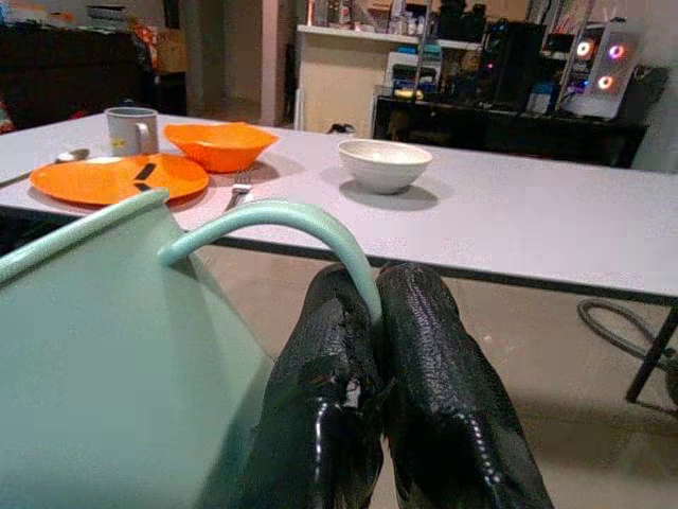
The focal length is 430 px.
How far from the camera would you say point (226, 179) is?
67.5cm

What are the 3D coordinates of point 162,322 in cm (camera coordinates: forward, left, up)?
(9.2, 3.7, -1.5)

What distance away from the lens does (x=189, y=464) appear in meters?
0.086

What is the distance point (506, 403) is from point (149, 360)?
66mm

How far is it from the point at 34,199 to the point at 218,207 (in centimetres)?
22.6

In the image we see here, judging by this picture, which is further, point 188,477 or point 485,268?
point 485,268

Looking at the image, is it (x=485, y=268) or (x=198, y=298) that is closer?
(x=198, y=298)

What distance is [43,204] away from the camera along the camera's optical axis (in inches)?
21.10

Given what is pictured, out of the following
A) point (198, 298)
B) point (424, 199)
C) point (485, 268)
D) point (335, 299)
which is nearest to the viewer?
point (335, 299)

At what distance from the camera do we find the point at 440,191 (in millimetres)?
708

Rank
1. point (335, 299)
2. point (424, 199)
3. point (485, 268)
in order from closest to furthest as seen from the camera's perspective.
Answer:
point (335, 299) → point (485, 268) → point (424, 199)

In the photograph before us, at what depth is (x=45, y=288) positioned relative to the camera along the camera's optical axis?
0.075 m

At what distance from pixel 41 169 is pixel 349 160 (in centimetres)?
43.3

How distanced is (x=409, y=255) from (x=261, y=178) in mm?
317

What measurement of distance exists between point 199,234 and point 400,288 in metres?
0.048

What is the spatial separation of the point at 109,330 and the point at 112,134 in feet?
2.396

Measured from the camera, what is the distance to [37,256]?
7.6cm

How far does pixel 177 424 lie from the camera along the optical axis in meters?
0.087

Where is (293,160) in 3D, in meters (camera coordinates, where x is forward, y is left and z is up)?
(0.802, 0.081, 0.169)

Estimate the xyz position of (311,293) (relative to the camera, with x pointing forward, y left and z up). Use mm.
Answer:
(81, 5, -8)

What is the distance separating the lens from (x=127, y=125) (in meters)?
0.694

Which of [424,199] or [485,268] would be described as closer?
[485,268]

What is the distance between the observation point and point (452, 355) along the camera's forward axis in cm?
6.3
